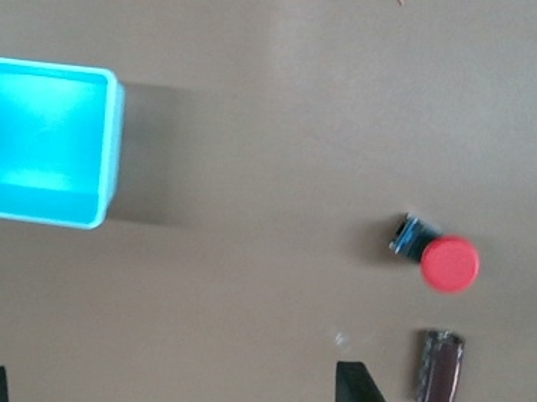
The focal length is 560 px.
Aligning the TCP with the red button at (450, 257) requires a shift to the right.
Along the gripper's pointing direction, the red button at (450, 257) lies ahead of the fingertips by 20.0 centimeters.
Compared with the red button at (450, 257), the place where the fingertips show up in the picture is lower.
